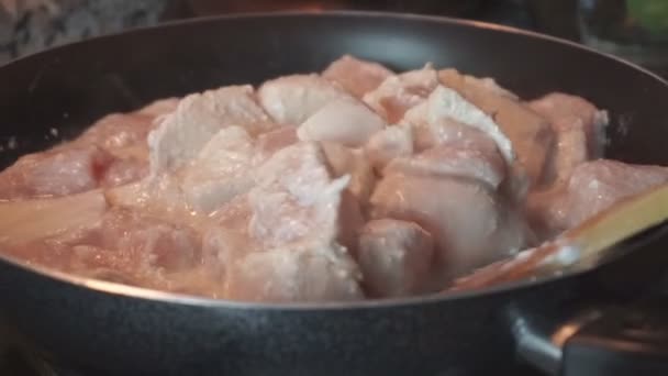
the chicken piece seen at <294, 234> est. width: 1.5 inches
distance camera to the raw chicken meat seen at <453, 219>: 18.9 inches
